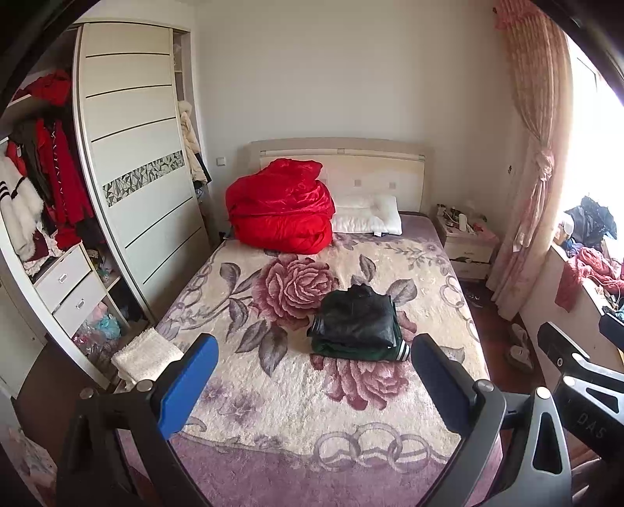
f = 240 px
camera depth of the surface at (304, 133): 1.65 m
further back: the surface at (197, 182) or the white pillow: The surface at (197, 182)
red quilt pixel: (280, 206)
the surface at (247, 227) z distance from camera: 1.28 m
